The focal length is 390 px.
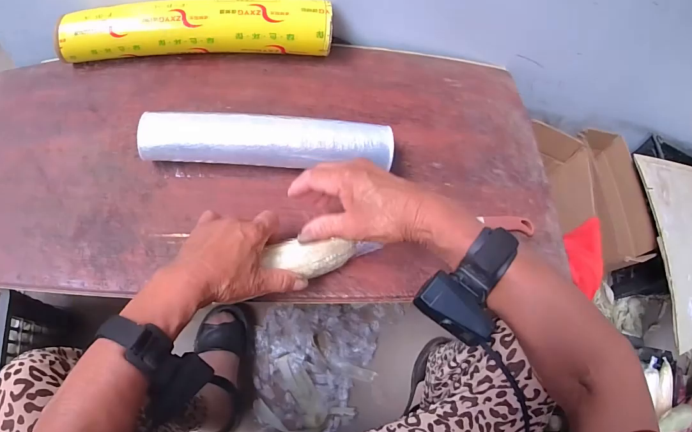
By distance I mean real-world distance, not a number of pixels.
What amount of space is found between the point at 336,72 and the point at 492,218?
30.4 centimetres

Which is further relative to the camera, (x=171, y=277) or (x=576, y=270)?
(x=576, y=270)

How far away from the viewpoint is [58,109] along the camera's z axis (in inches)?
18.00

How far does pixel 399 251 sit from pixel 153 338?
297mm

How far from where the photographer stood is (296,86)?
542 mm

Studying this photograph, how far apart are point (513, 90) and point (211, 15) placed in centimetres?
50.6

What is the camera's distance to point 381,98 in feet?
1.830

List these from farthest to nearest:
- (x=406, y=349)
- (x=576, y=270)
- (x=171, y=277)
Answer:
(x=406, y=349), (x=576, y=270), (x=171, y=277)

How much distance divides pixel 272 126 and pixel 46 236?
31.8 centimetres

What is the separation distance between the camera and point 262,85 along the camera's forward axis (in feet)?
1.749

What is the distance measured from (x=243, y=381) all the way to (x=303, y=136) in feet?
1.390

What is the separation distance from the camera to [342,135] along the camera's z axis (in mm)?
446

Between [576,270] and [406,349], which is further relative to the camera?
[406,349]

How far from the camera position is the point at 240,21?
478 millimetres

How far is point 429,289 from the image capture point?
11.96 inches

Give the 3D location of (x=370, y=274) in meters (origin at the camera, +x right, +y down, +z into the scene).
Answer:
(0.028, 0.066, 0.448)

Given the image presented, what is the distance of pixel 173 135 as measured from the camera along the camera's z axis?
1.344 feet

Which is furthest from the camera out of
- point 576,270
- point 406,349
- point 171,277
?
point 406,349

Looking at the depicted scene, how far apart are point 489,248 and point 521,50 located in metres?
0.504

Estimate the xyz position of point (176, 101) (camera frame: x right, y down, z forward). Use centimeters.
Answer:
(-23.0, -16.5, 49.7)

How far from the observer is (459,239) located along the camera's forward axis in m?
0.317

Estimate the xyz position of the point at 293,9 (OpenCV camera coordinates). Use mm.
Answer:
(-59, -287, 489)
